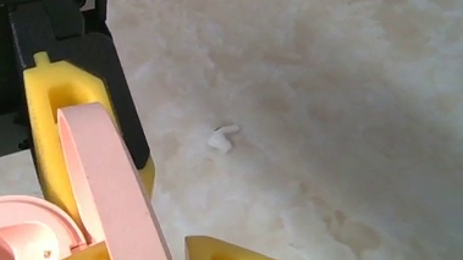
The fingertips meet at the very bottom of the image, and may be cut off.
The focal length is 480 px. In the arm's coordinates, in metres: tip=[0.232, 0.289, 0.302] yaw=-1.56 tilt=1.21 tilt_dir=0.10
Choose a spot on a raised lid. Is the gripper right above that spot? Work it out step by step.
Raised lid: pixel (115, 194)
Going straight down, the gripper lands at: (173, 258)
Offset right in the image ~ -0.003 m
Offset up in the image ~ 0.000 m
Image right, in the arm's axes = (cos(yaw), sin(yaw)) = (cos(-1.56), sin(-1.56)) = (0.011, -1.000)
Image up, in the arm's axes = (-sin(yaw), cos(yaw)) = (1.000, 0.011)
Move = offset right * image right + offset up * image up = -0.003 * (0.011, -1.000) + 0.000 * (1.000, 0.011) = (0.000, 0.003) m
Goal = tip + move = (0.232, 0.289) + (0.000, 0.003) = (0.232, 0.292) m
Length of the move = sqrt(0.000**2 + 0.003**2) = 0.003 m
Lined up (within 0.02 m)? 0.003 < 0.02, so yes
